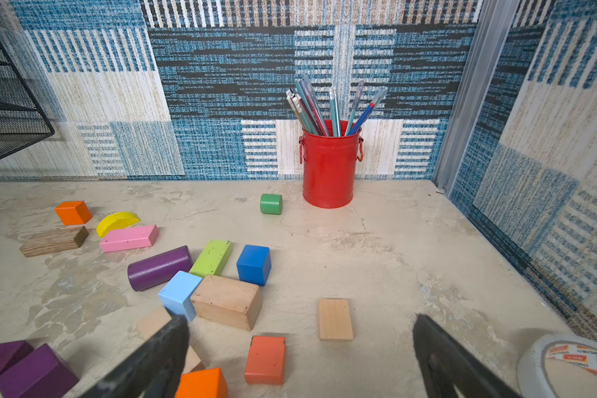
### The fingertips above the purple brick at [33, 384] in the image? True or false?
true

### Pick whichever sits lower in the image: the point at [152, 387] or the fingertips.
the point at [152, 387]

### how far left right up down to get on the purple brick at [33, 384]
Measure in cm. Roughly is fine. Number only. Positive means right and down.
-20, 10

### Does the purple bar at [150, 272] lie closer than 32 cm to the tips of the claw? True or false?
true

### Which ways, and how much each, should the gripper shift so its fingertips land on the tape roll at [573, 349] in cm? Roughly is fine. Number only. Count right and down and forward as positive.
23, 10, 6

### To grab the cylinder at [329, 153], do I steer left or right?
right

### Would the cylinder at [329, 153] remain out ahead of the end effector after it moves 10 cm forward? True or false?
true

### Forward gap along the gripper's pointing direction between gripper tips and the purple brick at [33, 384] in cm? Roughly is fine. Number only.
3

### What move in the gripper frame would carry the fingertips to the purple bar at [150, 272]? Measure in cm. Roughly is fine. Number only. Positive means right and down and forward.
-17, 9, 13

